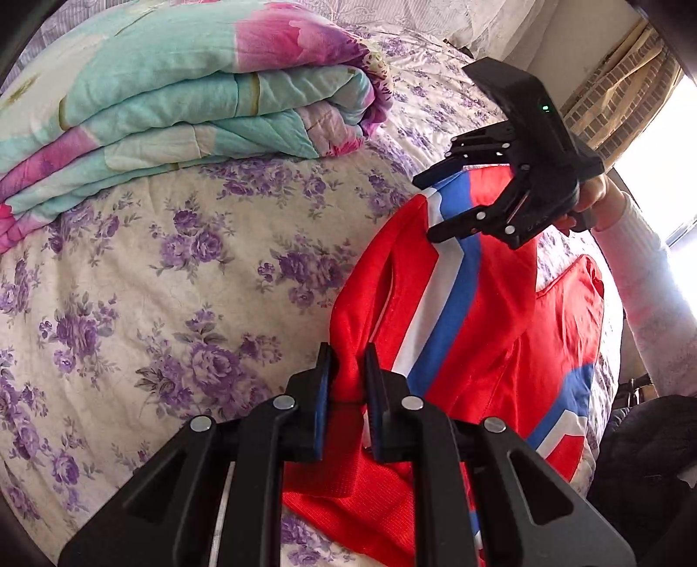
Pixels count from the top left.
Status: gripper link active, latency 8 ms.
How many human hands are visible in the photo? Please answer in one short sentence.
One human hand is visible.
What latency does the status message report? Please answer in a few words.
8 ms
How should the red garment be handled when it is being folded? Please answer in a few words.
Grip the fabric gently, without overstretching it.
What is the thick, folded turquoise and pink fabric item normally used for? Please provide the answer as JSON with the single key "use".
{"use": "keeping a person warm in bed"}
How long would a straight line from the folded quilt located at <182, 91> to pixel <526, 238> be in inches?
About 9.9 in.
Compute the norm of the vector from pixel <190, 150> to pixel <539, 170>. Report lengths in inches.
About 10.1 in.
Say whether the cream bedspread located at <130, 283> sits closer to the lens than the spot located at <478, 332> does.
Yes.
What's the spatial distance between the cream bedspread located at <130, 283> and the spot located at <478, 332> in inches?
About 8.8 in.
